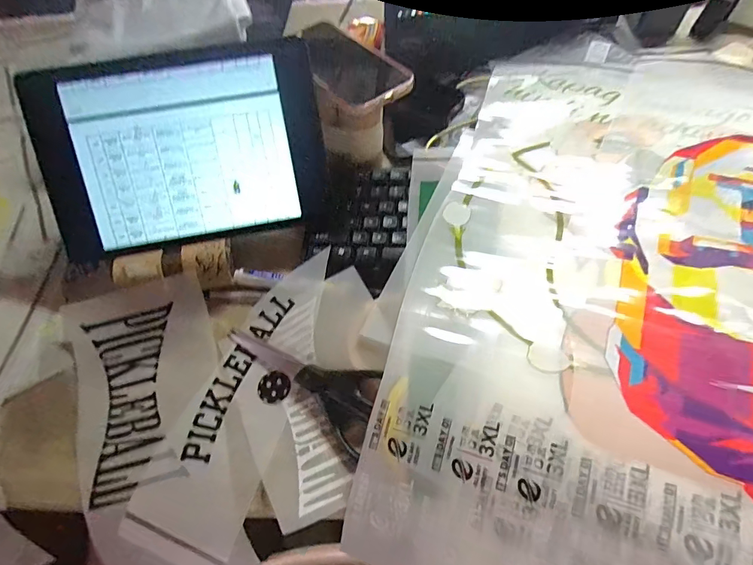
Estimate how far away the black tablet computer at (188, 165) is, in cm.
37.5
